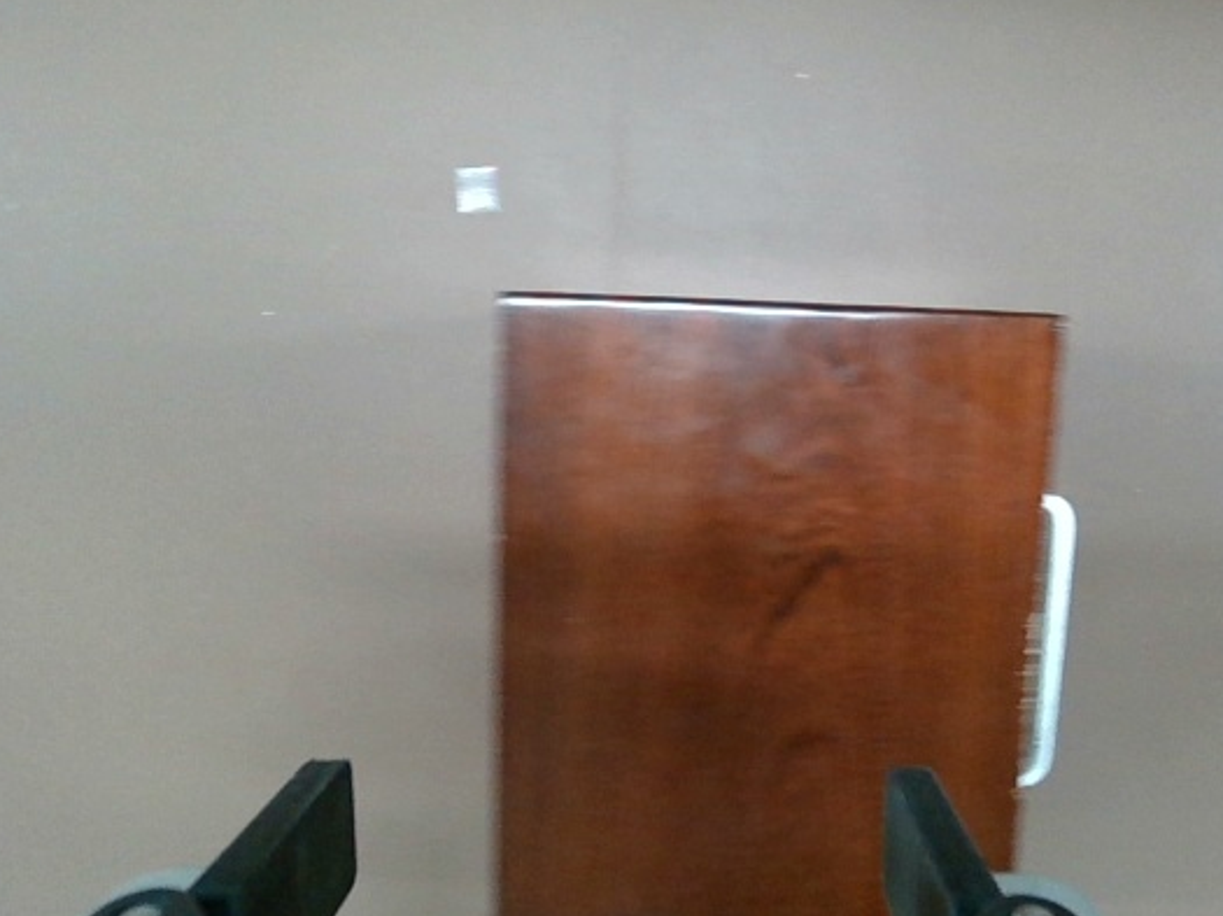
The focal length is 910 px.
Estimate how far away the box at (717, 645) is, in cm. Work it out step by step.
Actual size ≈ 24.9 cm
Opposite edges: (500, 639), (1026, 655)
Size in the image = sqrt((1026 - 500)^2 + (655 - 639)^2) = 526 px
Distance = focal length * actual size / size in the image = 910 * 24.9 / 526 = 43.1 cm
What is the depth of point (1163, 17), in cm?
59.3
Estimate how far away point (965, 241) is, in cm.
60.9
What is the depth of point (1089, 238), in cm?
61.0
